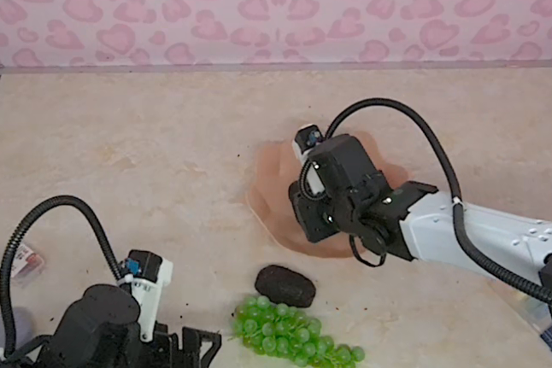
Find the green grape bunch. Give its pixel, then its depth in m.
(278, 330), 0.856 m
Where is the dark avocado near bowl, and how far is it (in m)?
(277, 283), 0.906 m
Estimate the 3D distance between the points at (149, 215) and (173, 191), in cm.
6.5
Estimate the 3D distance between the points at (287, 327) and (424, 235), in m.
0.30
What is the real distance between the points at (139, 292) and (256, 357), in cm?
25.5
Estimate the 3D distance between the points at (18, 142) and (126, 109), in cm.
19.7
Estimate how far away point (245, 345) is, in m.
0.88
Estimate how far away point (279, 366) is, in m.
0.86
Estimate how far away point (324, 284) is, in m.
0.95
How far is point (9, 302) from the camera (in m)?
0.58
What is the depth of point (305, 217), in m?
0.85
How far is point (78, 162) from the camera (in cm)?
110.1
